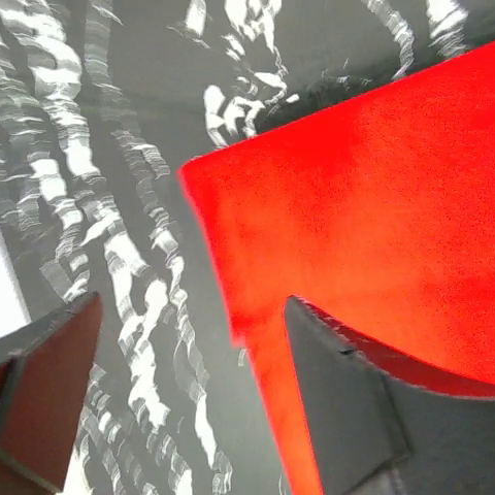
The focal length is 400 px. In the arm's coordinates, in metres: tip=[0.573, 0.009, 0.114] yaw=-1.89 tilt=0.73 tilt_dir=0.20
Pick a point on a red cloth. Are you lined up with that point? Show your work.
Red cloth: pixel (375, 208)
Going straight down, the gripper lands at: (260, 249)
Offset right in the image: about 0.058 m
Offset up in the image: about 0.028 m
Image right, in the arm's axes = (cos(yaw), sin(yaw)) = (cos(-1.89), sin(-1.89)) = (-0.314, -0.949)
Image up, in the arm's axes = (-sin(yaw), cos(yaw)) = (0.949, -0.314)
Move = offset right * image right + offset up * image up = 0.058 * (-0.314, -0.949) + 0.028 * (0.949, -0.314) = (0.008, -0.064) m
Target = tip + move = (0.573, 0.009) + (0.008, -0.064) = (0.581, -0.055) m
Distance to move = sqrt(0.008^2 + (-0.064)^2) = 0.064 m
Lined up (within 0.02 m)? 0.064 >= 0.02, so no
